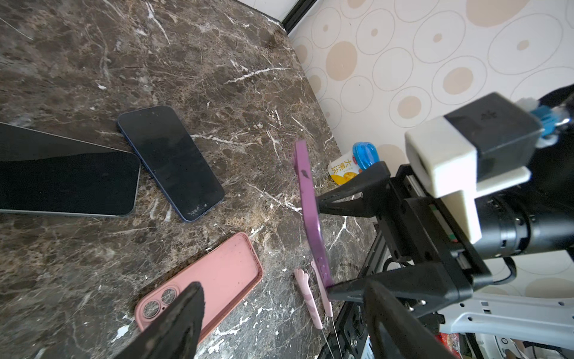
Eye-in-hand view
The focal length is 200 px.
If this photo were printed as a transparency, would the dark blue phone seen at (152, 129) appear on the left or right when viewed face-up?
Left.

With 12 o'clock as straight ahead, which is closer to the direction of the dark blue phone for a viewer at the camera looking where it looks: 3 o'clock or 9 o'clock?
9 o'clock.

